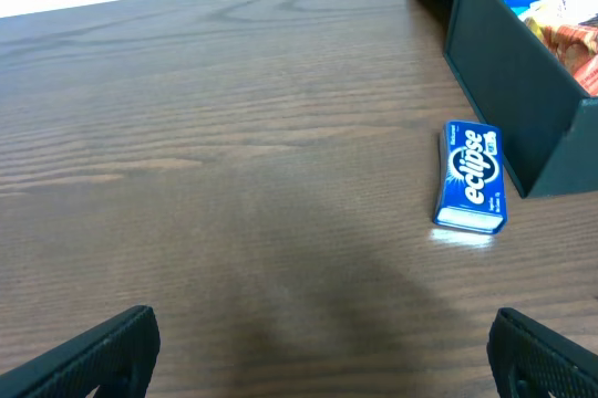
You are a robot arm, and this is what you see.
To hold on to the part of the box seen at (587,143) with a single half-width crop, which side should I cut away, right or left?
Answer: Left
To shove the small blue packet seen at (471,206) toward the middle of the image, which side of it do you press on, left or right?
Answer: Right
